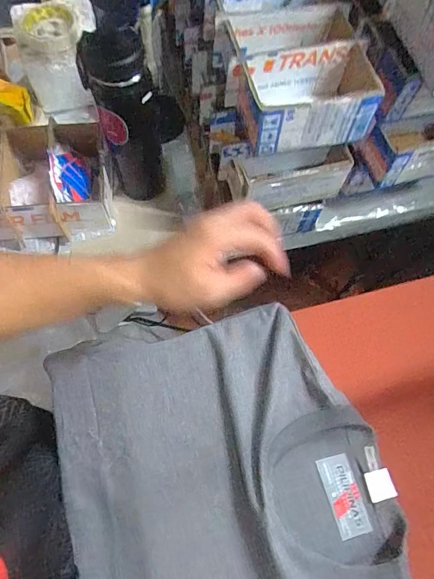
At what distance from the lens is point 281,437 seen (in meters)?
0.39

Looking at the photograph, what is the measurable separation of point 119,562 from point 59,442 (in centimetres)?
12.6

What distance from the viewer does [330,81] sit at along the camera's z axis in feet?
1.73

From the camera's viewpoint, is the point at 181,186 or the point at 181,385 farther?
the point at 181,186

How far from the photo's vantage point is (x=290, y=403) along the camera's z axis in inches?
16.02

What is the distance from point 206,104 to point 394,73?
26.4cm

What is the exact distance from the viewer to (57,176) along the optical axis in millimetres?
589

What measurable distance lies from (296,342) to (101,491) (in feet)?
0.81

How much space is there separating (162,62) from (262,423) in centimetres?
65.3

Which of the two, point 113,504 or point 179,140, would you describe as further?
point 179,140

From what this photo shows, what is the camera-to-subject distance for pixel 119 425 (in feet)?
1.32

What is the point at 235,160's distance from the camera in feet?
1.76

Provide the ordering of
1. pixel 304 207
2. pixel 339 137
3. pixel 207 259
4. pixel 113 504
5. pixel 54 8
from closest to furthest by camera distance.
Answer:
pixel 207 259 < pixel 113 504 < pixel 339 137 < pixel 304 207 < pixel 54 8

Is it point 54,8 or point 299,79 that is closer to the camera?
point 299,79

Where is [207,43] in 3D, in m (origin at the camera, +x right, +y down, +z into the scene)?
(-0.015, -0.372, 0.593)

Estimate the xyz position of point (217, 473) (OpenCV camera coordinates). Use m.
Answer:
(0.001, 0.179, 0.380)

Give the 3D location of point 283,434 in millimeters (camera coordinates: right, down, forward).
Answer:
(67, 146, 395)

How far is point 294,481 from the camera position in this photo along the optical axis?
1.235 feet

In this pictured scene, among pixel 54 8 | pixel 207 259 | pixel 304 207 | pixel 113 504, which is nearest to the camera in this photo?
pixel 207 259

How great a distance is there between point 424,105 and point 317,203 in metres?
0.18

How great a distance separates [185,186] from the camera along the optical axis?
69.8 centimetres

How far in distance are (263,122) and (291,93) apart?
125 mm

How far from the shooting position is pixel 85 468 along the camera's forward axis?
15.49 inches
